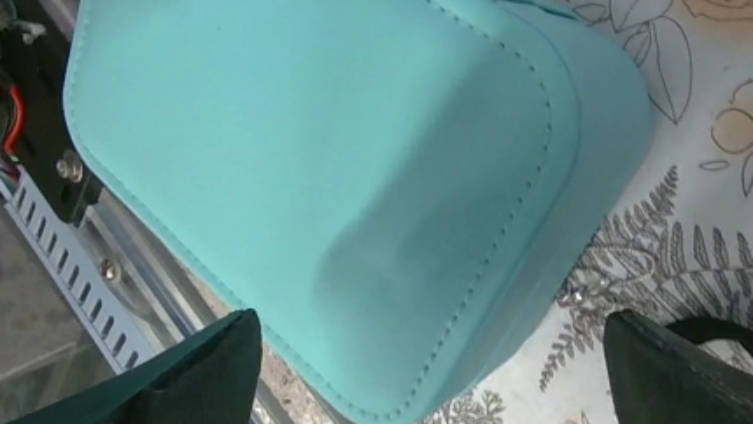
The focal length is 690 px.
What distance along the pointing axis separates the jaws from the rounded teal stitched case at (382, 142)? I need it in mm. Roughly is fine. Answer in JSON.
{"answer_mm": 31}

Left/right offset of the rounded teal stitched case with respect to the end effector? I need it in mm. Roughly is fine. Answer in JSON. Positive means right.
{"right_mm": -11}

